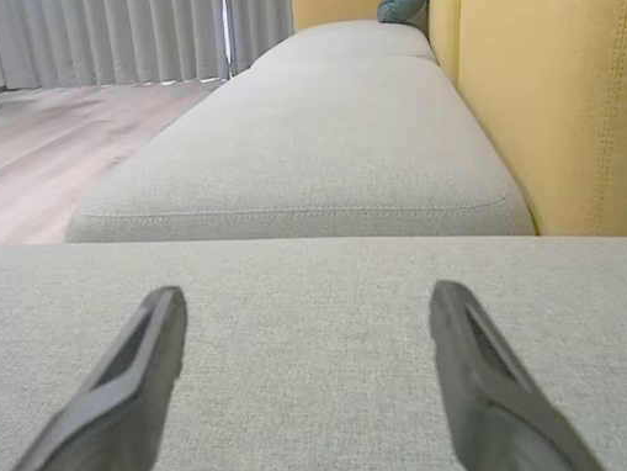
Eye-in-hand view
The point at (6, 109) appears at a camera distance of 134in.
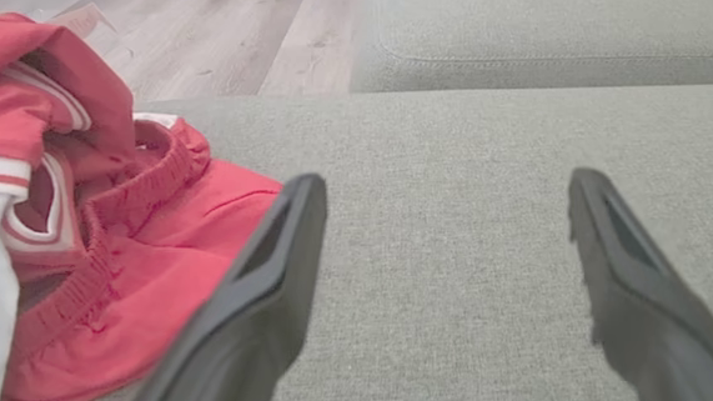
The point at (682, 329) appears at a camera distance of 3in.
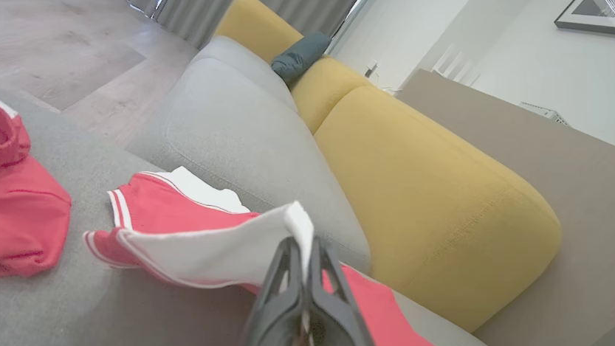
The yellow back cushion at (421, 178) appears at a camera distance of 37in.
